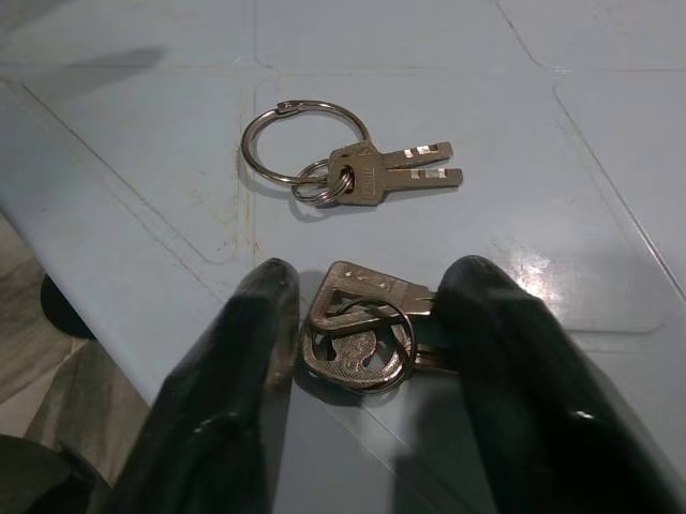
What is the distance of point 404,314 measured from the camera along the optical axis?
0.105 m

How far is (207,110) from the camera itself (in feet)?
0.499

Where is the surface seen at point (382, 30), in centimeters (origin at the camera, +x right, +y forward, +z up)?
(1.6, 17.7, 8.8)

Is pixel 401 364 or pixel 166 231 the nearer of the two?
pixel 401 364

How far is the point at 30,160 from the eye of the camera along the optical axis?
14.1cm

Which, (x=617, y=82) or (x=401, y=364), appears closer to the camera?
(x=401, y=364)

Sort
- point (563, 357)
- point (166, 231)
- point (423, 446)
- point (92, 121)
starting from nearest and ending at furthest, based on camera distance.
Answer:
point (563, 357), point (423, 446), point (166, 231), point (92, 121)

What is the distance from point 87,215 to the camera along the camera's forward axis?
127 millimetres

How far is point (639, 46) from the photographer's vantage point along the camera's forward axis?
16.7 cm

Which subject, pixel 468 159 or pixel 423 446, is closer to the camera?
pixel 423 446

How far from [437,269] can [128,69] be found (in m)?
0.140

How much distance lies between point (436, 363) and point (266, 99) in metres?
0.107

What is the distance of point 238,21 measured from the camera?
0.600 feet

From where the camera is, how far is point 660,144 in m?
0.137

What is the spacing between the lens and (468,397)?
0.094 meters

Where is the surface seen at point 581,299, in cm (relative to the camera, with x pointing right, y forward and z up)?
(5.8, 10.7, -1.2)

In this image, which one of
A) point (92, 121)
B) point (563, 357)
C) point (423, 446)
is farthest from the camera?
point (92, 121)

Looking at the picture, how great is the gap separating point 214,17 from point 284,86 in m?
0.058

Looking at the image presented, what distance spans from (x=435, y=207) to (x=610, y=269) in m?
0.047

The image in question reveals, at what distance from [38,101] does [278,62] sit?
87mm

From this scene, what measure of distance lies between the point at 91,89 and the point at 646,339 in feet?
0.622

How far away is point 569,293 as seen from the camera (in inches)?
4.25

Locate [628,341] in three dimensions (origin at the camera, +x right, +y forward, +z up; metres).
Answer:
(0.066, 0.101, -0.021)
